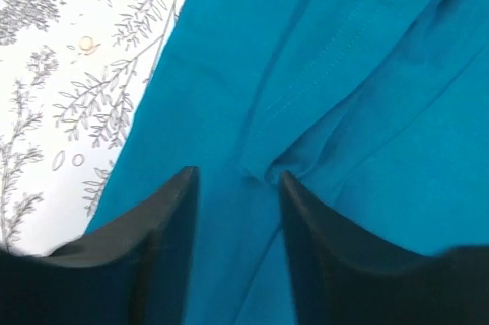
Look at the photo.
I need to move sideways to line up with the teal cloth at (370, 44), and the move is 62 millimeters right.
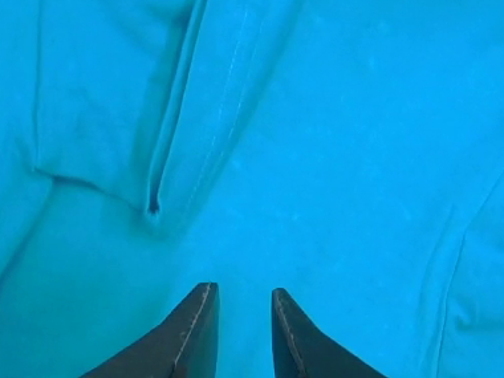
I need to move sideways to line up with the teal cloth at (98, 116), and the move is 49 millimeters left.
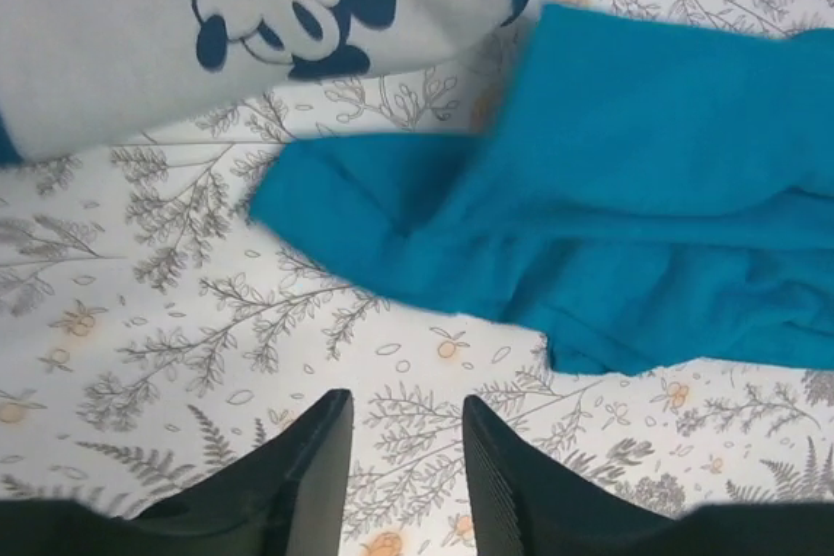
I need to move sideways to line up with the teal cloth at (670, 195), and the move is 113 millimeters right.
